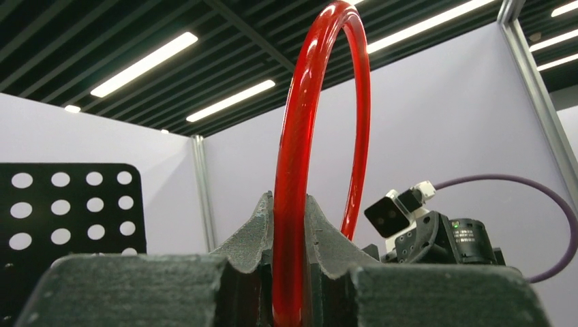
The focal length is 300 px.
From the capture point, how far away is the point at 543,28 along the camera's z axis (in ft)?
10.035

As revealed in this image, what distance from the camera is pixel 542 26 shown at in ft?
9.918

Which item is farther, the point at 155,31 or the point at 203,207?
the point at 155,31

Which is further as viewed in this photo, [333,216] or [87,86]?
[87,86]

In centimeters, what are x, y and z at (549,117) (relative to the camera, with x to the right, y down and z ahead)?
(57.4, -11.0, 65.5)

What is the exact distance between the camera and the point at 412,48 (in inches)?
114.74

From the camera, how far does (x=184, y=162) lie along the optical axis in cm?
105.6

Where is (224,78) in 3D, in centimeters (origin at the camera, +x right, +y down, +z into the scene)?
(-66.5, -84.2, 280.3)

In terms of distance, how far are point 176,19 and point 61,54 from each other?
0.939 meters

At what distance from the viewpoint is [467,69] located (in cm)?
75.1

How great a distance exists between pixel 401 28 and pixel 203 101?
6.729 feet

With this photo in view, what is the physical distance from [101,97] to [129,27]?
0.934 meters

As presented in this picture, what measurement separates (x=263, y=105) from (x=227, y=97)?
514mm

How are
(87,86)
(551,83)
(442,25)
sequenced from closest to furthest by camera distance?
(87,86), (442,25), (551,83)

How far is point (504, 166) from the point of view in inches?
27.24

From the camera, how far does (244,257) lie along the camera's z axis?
7.6 centimetres

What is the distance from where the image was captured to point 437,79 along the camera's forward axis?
0.781m
